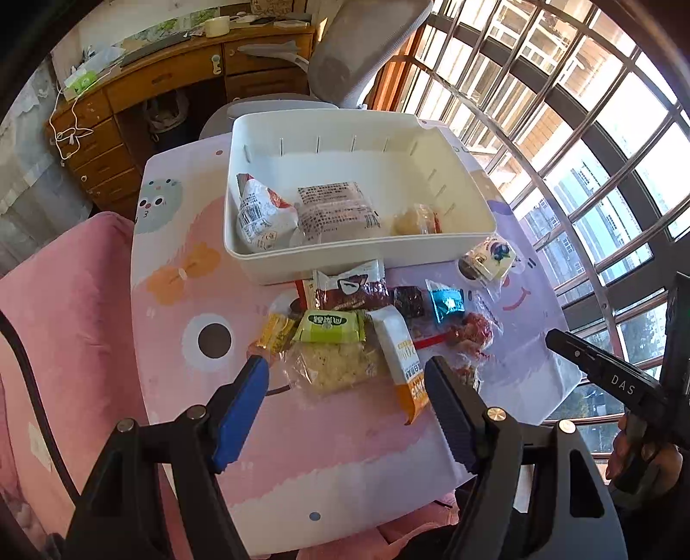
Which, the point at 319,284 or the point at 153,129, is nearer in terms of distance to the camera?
the point at 319,284

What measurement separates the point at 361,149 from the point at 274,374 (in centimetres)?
37.8

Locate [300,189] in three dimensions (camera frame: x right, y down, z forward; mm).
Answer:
(-53, -127, 313)

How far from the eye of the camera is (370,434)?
0.866 ft

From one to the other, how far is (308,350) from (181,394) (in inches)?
6.42

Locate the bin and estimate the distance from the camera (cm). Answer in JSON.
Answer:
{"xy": [358, 259], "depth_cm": 28.7}

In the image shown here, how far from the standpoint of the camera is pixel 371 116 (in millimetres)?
350

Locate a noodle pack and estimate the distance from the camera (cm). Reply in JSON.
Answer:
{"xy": [336, 366], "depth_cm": 25.7}

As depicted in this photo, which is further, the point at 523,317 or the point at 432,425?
the point at 523,317

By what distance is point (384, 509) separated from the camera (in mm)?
229

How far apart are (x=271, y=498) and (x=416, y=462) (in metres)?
0.171

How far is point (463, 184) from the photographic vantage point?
332mm

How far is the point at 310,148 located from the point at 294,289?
0.245 m

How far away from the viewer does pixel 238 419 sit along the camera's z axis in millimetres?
81

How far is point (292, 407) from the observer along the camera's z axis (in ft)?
0.866

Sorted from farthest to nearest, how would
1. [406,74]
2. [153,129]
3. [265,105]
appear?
1. [153,129]
2. [406,74]
3. [265,105]

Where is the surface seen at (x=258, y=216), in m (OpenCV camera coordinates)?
(-0.088, -0.077, 0.259)

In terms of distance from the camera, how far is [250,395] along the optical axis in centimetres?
9.5

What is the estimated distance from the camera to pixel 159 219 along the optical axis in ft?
1.050
